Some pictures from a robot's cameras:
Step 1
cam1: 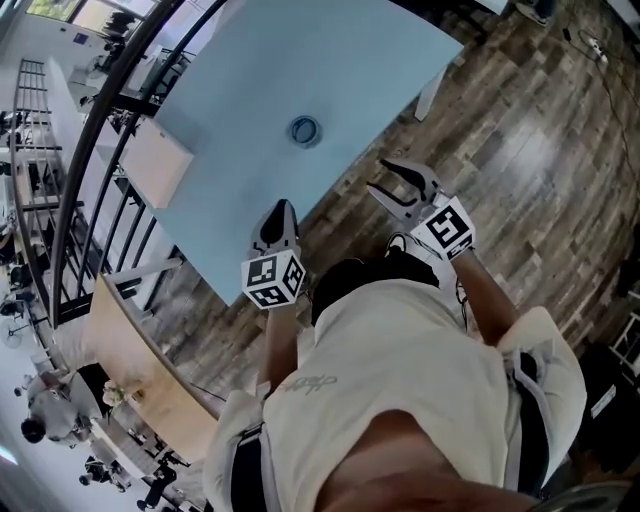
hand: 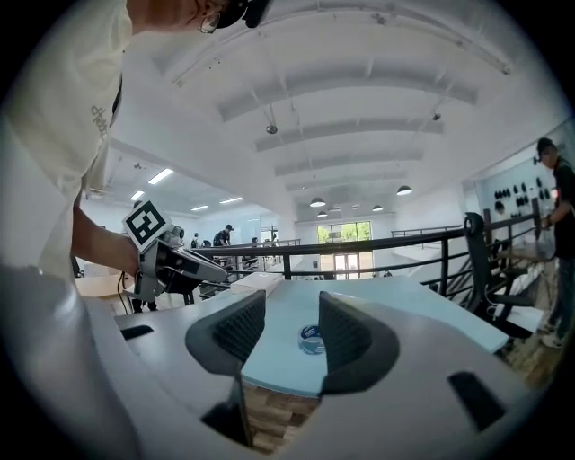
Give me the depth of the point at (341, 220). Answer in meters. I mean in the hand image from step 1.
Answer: 6.20 m
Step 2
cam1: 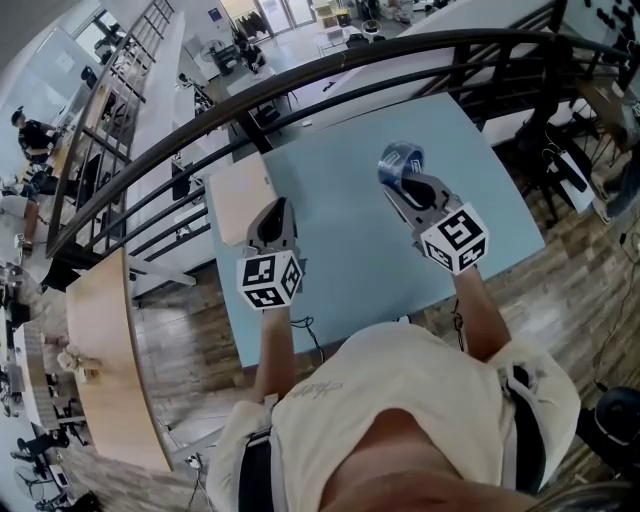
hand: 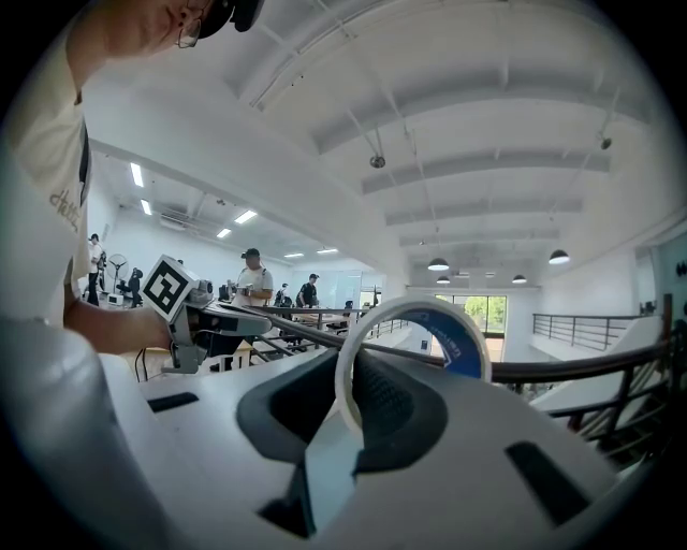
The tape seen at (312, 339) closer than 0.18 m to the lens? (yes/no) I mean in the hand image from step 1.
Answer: no
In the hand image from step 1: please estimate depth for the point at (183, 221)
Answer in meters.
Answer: 5.55 m
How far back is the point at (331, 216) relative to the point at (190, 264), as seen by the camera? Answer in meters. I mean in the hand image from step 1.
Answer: 6.07 m
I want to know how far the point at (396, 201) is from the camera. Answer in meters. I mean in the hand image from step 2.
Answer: 3.90 m
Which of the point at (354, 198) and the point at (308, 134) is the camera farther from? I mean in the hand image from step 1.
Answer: the point at (354, 198)
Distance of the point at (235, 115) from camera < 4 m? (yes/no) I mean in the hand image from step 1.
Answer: yes
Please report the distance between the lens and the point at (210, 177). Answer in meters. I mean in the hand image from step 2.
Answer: 1.20 m
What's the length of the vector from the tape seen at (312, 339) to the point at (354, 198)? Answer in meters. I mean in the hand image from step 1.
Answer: 6.64 m
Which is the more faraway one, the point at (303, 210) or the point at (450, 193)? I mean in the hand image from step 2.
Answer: the point at (450, 193)
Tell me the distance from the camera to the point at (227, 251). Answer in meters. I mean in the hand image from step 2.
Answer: 5.71 m
